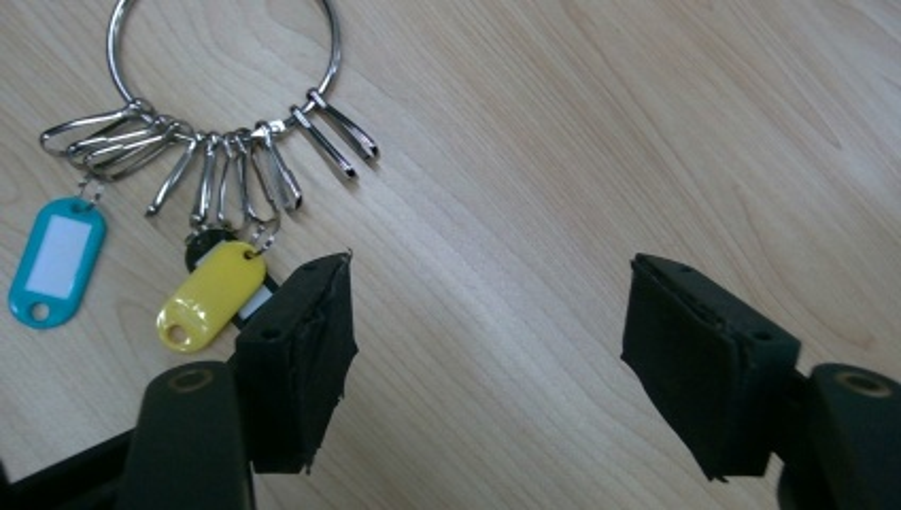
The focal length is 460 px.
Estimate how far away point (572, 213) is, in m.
0.199
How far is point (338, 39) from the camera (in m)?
0.190
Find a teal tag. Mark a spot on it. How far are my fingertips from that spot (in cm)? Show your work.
Where the fingertips would meet: pixel (486, 281), depth ≈ 11.2 cm
Teal tag: pixel (58, 262), depth ≈ 16.3 cm
Ahead = object depth - fingertip depth = 16.3 - 11.2 = 5.1 cm
Right of the fingertips ≈ -14.8 cm
Down from the fingertips ≈ -0.4 cm
Total distance = sqrt(ahead^2 + right^2 + down^2) = sqrt(5.1^2 + (-14.8)^2 + (-0.4)^2) = 15.7 cm
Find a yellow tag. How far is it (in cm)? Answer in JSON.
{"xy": [211, 294], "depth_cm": 16.6}
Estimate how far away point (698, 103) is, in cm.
21.4
